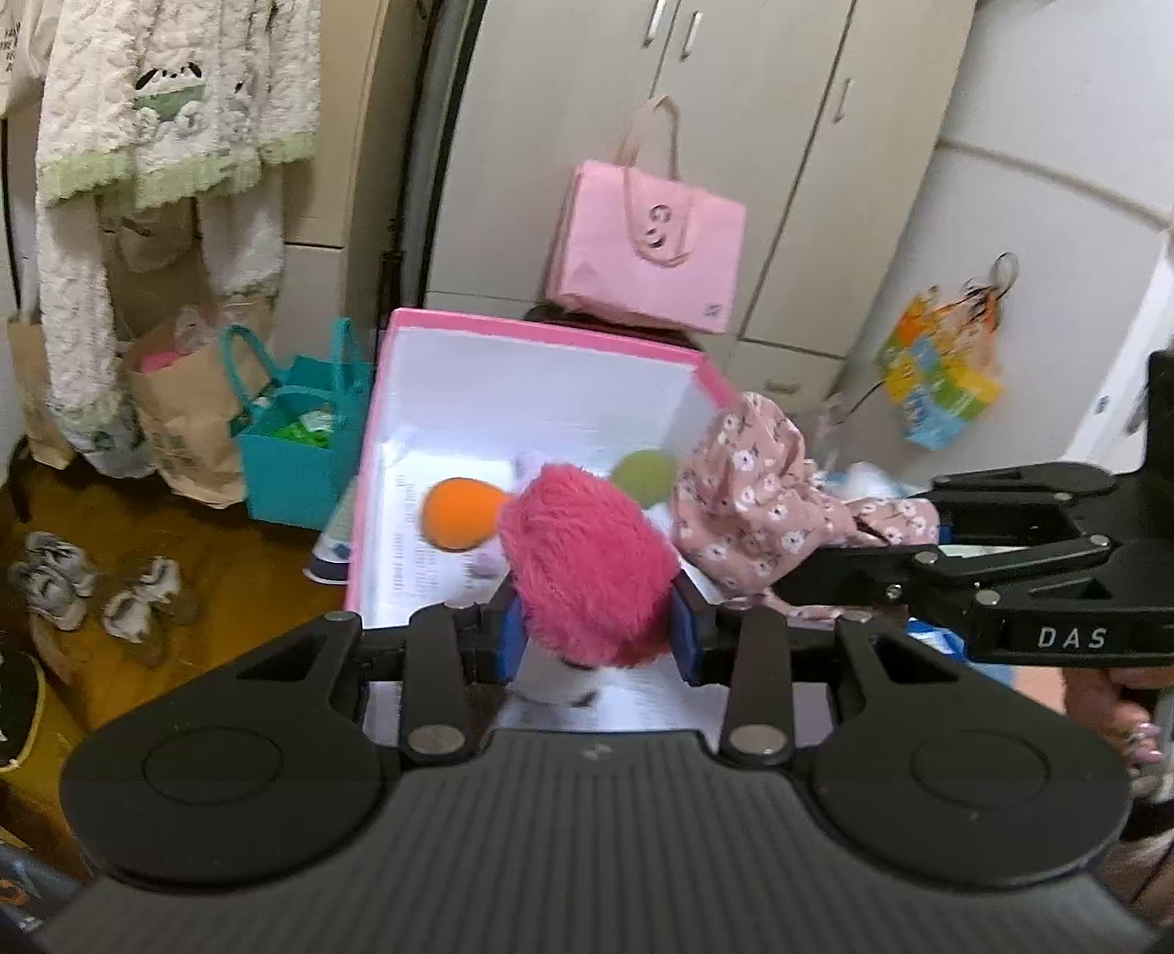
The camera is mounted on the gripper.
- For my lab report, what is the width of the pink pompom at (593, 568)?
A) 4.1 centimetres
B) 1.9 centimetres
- A
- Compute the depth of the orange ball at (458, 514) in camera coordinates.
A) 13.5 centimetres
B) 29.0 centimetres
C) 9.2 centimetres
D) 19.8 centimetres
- B
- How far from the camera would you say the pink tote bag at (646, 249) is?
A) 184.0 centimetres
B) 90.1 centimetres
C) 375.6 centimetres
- B
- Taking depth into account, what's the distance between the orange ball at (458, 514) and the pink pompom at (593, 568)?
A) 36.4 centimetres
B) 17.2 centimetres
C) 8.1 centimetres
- B
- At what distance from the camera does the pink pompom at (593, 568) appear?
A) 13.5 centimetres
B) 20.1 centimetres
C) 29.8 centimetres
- A
